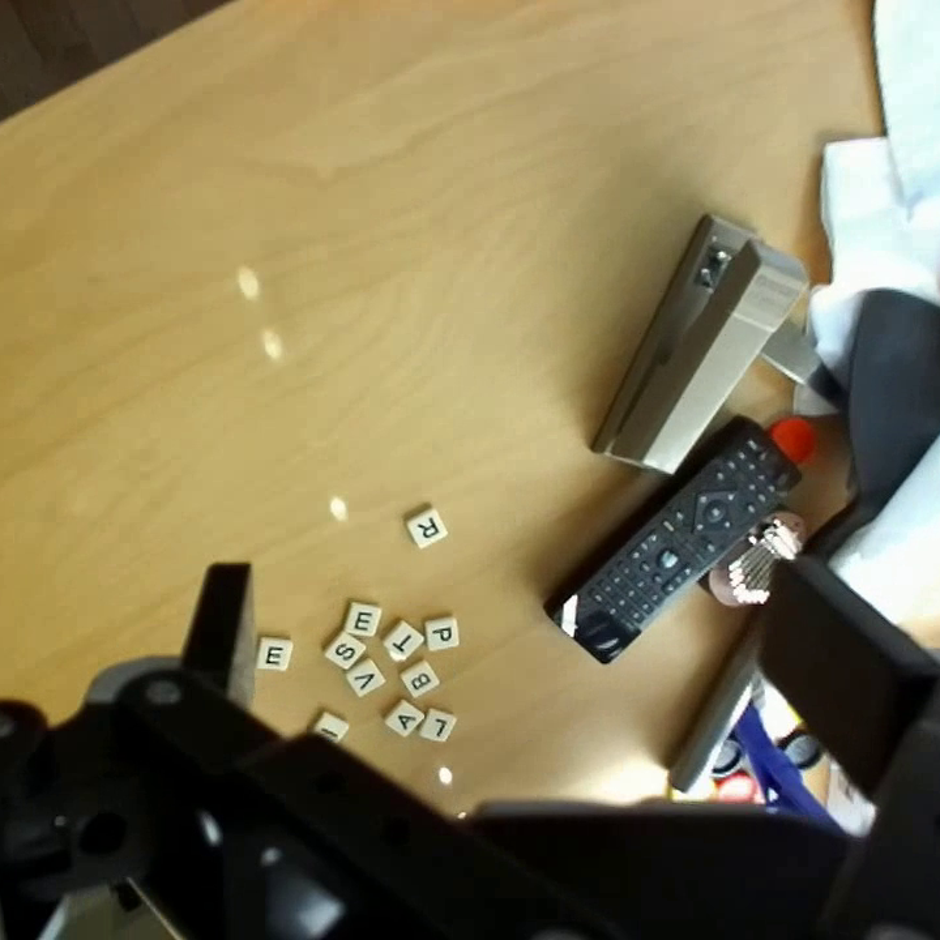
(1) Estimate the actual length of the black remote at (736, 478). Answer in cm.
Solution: 16.1
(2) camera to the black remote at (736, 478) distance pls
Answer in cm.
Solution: 54.9
